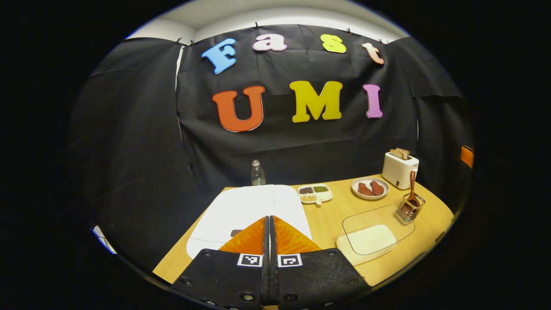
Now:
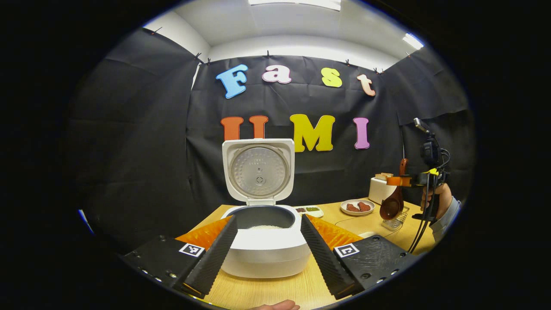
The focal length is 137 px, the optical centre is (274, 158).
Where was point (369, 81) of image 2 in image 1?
[376, 49]
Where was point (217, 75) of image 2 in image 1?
[202, 54]
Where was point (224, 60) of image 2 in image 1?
[209, 38]
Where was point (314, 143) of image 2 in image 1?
[320, 111]
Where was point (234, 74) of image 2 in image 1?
[221, 48]
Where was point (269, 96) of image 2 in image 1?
[263, 65]
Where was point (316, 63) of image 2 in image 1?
[313, 30]
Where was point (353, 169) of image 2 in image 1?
[365, 141]
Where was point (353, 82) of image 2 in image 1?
[358, 49]
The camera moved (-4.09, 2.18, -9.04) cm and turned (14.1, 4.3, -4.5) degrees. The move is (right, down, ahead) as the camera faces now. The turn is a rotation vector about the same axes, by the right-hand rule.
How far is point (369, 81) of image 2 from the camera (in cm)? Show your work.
In image 1: (376, 49)
Lens distortion: too large to triangulate
Depth by eye ≈ 79.0 cm
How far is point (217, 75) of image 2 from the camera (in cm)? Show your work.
In image 1: (202, 54)
Lens distortion: too large to triangulate
Depth by eye ≈ 80.6 cm
